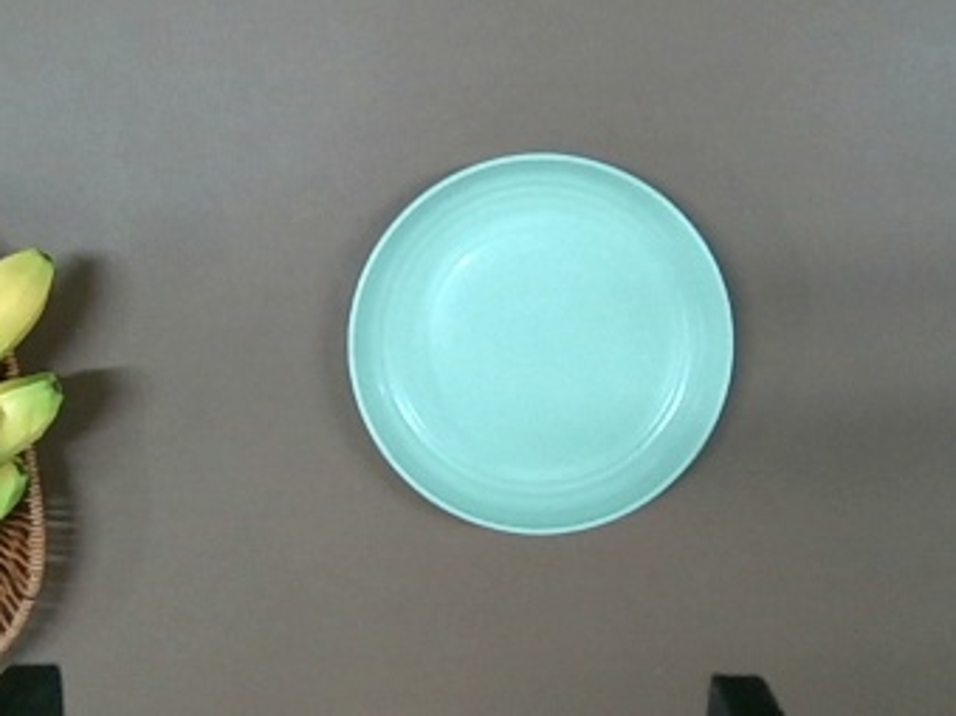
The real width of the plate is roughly 199 millimeters.
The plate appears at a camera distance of 583 millimeters.
